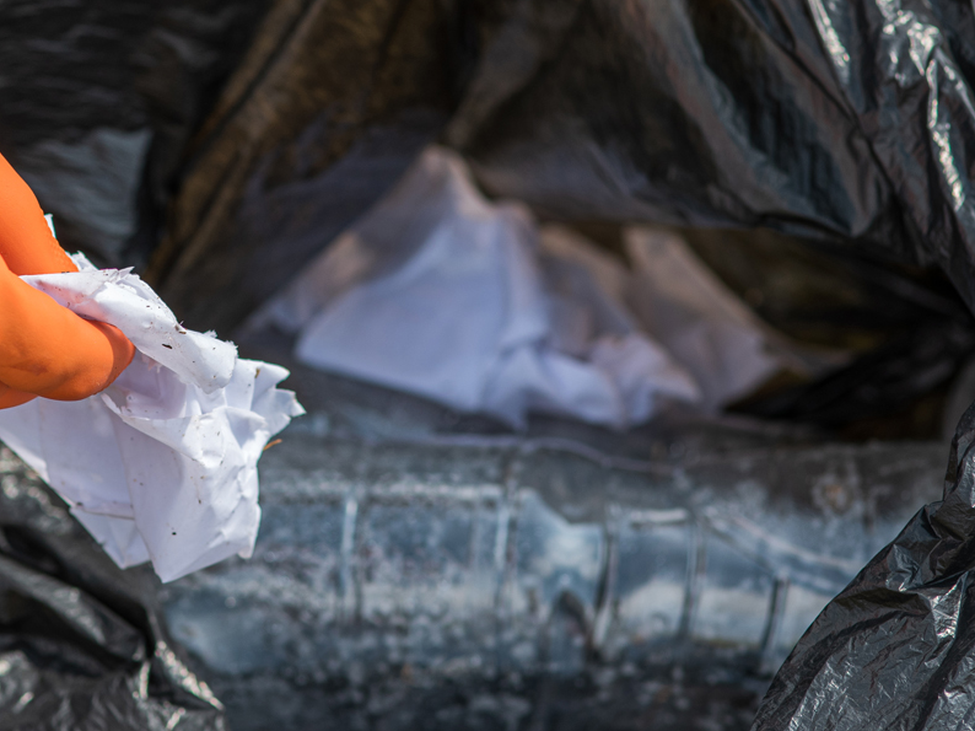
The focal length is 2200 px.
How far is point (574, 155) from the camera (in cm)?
67.3
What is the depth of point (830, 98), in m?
0.584
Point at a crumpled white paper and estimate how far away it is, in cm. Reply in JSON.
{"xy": [522, 313], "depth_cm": 72.3}
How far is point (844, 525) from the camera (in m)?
0.616
